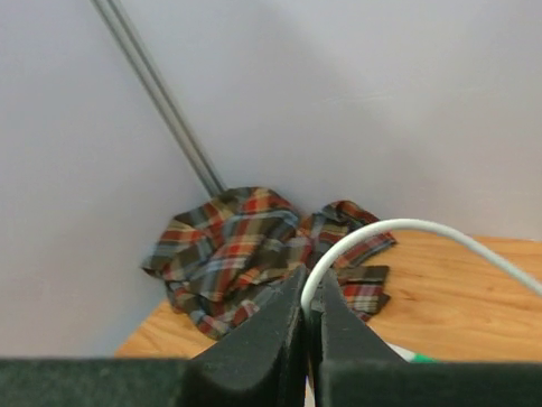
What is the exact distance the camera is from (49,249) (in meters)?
0.81

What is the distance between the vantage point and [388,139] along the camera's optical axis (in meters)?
0.67

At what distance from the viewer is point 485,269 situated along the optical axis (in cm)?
62.0

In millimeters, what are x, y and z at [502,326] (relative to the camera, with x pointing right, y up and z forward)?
(275, -147, 539)

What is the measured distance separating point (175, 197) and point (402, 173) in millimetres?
465

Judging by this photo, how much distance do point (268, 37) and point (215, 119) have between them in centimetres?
23.4

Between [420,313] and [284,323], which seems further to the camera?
[420,313]

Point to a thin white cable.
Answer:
[491,258]

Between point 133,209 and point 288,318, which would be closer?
point 288,318

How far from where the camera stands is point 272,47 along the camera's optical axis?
69.4 centimetres

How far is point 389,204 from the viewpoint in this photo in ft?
2.47

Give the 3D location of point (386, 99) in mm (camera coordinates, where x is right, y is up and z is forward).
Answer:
(154, 138, 627)

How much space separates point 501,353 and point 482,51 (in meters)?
0.34

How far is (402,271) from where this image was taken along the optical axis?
68.8 centimetres

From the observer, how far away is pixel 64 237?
82.4 cm

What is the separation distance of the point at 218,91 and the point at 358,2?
0.33 m

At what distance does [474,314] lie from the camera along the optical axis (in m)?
0.57

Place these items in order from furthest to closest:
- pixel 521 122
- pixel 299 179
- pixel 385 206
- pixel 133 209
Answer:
pixel 133 209 > pixel 299 179 > pixel 385 206 > pixel 521 122
